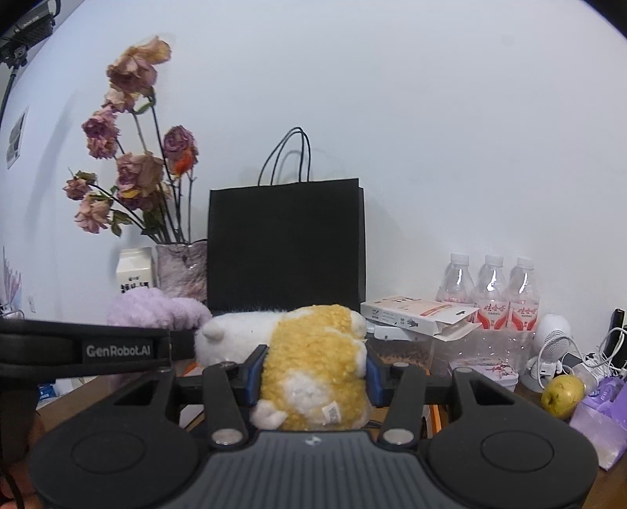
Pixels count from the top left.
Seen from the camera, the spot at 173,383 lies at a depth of 3.1 inches.
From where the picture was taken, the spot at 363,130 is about 18.0 inches away.
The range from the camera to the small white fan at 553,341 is 13.9 inches.
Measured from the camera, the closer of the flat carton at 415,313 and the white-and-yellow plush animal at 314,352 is the white-and-yellow plush animal.
